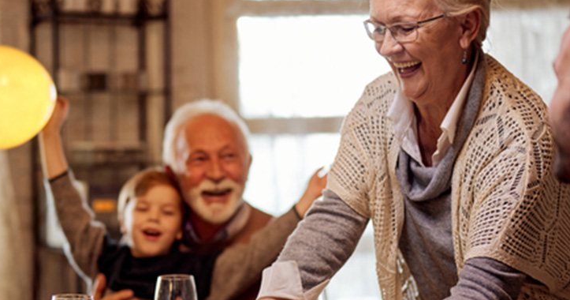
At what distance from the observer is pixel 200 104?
3.20 m

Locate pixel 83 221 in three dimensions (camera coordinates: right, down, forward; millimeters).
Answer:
(-674, 240, 2899)

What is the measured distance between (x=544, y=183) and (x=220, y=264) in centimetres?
132

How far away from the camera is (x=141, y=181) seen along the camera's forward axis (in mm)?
2874

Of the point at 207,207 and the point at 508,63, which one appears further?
the point at 508,63

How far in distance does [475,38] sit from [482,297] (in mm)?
555

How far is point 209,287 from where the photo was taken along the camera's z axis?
2.69 metres

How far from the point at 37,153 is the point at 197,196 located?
5.09 ft

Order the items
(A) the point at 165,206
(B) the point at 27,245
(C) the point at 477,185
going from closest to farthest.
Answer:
(C) the point at 477,185 < (A) the point at 165,206 < (B) the point at 27,245

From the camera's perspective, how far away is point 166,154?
3.14 m

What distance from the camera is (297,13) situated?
4666 mm

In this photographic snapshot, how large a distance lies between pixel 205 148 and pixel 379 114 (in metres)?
1.16

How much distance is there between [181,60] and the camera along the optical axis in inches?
180

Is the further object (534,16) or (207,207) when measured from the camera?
(534,16)

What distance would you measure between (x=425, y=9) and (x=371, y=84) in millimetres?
341

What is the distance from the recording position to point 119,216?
300cm

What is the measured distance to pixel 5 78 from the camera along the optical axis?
2482 mm

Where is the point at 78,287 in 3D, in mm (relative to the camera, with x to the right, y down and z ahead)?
(-999, 667, 4174)

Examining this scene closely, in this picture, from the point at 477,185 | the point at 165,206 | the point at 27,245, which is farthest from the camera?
the point at 27,245

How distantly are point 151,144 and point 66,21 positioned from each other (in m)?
0.76

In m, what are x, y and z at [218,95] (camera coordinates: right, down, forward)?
(-0.35, -0.29, 4.62)

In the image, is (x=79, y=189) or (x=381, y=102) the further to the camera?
(x=79, y=189)

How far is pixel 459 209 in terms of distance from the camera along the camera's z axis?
1.72 m
